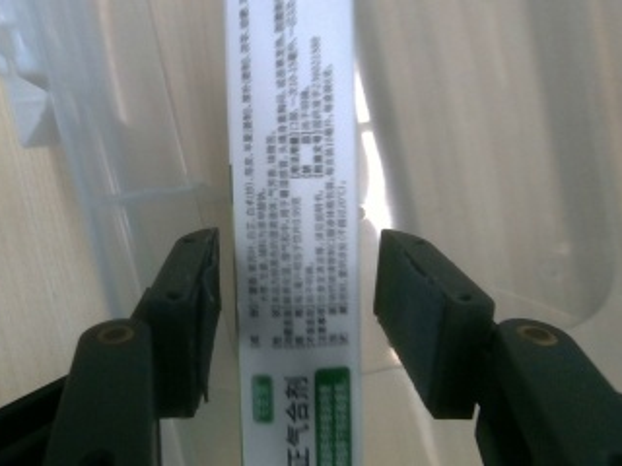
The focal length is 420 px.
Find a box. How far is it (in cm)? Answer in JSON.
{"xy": [296, 241], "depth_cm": 8.9}
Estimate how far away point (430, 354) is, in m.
0.08
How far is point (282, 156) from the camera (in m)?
0.09
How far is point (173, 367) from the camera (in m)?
0.07
